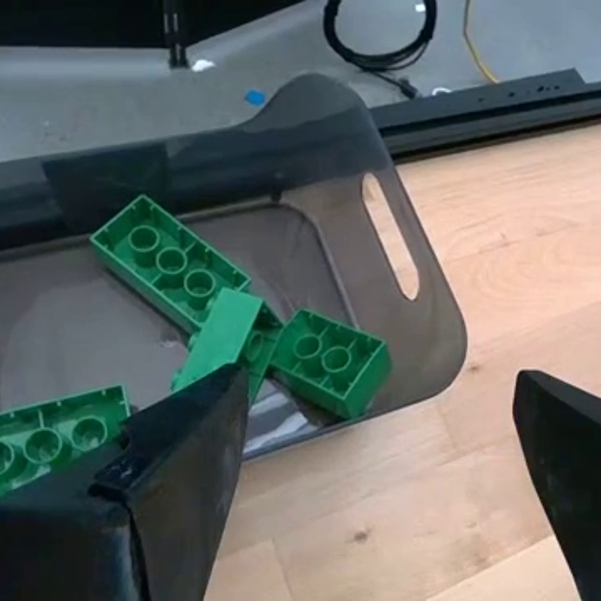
**Give me the range from the camera to the green bin at (x=424, y=341).
Options: 6 centimetres | 21 centimetres | 11 centimetres**
21 centimetres

**Test item: indicate whether the green bin at (x=424, y=341) is located left or right of the gripper.
Options: left | right**
right

